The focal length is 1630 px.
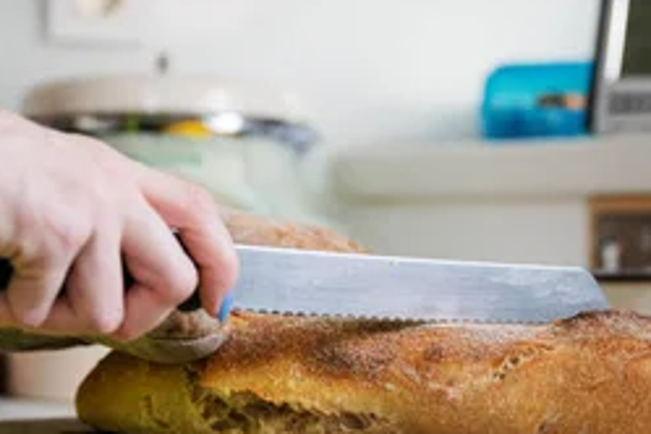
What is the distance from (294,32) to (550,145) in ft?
1.47

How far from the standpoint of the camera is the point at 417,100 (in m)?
1.84

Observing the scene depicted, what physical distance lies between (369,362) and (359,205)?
946 millimetres

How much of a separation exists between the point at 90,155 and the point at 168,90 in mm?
859

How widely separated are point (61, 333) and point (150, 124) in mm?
830

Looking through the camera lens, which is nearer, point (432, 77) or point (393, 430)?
point (393, 430)

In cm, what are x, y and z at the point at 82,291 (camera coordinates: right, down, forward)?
(-9, 3, 61)

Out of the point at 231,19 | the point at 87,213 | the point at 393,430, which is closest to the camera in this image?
the point at 87,213

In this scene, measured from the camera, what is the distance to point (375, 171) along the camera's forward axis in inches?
64.2

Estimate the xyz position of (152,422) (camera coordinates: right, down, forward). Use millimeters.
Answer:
(-84, 100, 799)

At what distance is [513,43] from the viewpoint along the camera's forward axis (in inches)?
73.7

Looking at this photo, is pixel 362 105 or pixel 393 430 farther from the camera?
pixel 362 105

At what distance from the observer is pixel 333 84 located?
5.95ft

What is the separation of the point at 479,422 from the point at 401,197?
921 millimetres

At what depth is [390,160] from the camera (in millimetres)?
1610

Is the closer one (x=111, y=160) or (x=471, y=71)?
(x=111, y=160)

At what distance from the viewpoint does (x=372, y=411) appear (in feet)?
2.37

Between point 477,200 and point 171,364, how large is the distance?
0.77 metres

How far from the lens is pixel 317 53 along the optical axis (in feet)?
5.93

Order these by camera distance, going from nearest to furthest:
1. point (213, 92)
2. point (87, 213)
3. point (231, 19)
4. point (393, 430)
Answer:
point (87, 213) → point (393, 430) → point (213, 92) → point (231, 19)

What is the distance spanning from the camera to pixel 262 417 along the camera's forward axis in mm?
750

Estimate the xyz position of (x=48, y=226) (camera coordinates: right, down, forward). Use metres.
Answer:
(-0.10, 0.00, 0.58)

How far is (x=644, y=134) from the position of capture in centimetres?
148
